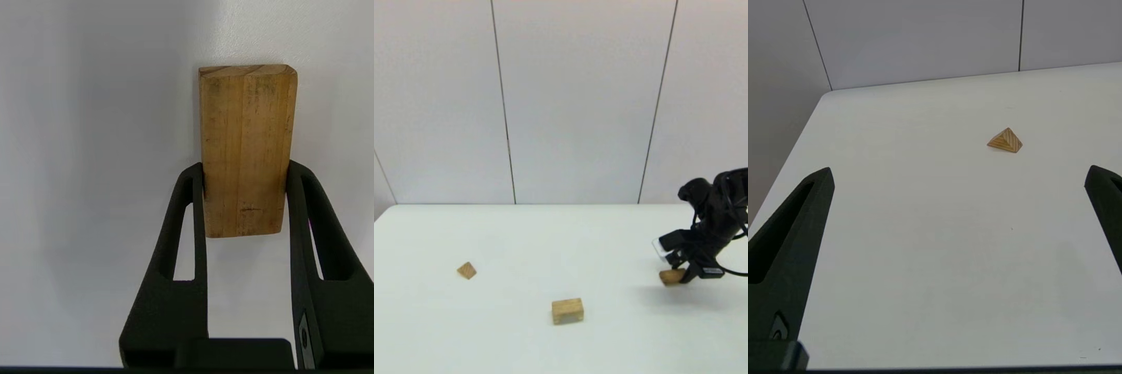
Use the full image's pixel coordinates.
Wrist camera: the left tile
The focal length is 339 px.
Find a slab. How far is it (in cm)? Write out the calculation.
Location: (245, 150)
Edge pixels: (201, 152), (290, 150)
Apparent size = √((290 - 201)² + (152 - 150)²) = 89 px
True size ≈ 3.8 cm
Distance = focal length × true size / apparent size = 339 × 3.8 / 89 = 14.5 cm
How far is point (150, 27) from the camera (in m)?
0.126
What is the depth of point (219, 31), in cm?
12.8
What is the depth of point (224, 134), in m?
0.138
